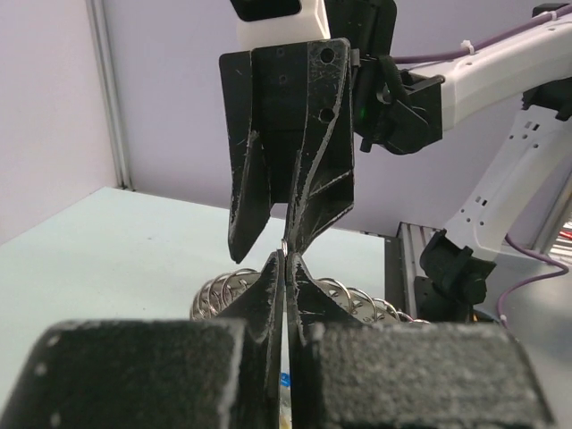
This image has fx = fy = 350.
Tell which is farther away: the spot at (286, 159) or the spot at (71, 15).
the spot at (71, 15)
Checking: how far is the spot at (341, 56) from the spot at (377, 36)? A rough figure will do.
113 mm
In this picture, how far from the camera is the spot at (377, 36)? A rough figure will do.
280 mm
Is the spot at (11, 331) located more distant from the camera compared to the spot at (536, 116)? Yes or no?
yes
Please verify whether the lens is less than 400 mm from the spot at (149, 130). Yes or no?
no
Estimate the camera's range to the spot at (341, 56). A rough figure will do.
193 mm
